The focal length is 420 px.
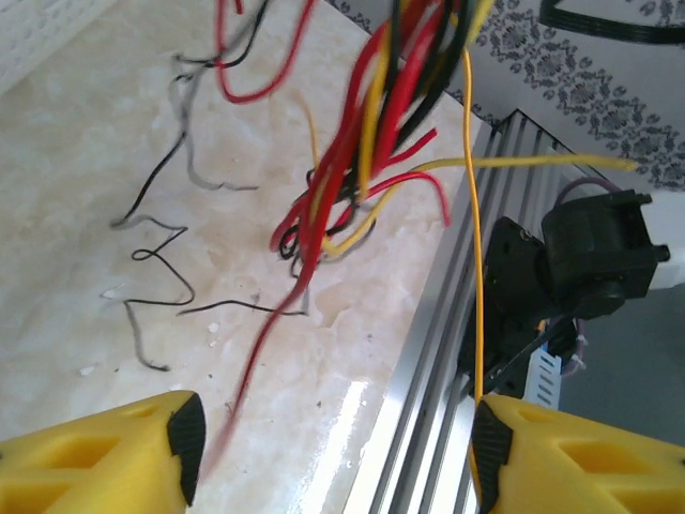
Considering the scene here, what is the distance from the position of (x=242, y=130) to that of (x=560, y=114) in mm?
450

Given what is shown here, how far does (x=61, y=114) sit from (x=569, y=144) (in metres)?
0.622

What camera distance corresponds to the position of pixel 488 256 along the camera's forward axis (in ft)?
1.473

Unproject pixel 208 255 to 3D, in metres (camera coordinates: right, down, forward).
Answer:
(-0.098, -0.004, 0.324)

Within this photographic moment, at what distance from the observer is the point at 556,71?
0.542 meters

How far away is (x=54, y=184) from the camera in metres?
0.296

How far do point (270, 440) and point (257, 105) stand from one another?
11.74 inches

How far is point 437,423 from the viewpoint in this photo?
34.8 centimetres

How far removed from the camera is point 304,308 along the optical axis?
0.339m

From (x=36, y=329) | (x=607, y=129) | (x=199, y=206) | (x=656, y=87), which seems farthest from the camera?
(x=607, y=129)

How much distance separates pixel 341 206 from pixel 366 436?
0.200m

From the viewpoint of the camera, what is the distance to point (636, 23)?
47.8 cm

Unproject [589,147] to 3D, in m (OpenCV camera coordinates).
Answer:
(0.364, -0.162, 0.598)

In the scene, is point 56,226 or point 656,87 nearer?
point 56,226

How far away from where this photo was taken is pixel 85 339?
0.266 meters

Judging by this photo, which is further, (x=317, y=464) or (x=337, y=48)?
(x=337, y=48)

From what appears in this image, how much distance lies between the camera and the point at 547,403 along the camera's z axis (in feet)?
1.324

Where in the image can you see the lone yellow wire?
[477, 257]
